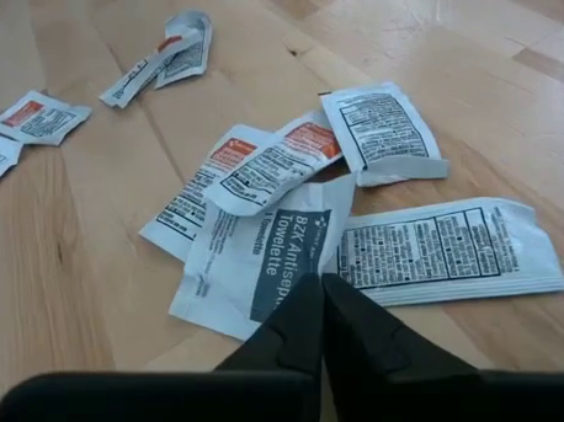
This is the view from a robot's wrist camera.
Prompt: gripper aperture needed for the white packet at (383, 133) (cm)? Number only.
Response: 3.1

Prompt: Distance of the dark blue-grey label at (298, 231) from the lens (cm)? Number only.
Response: 12.6

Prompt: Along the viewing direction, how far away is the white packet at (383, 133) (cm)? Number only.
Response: 14.1

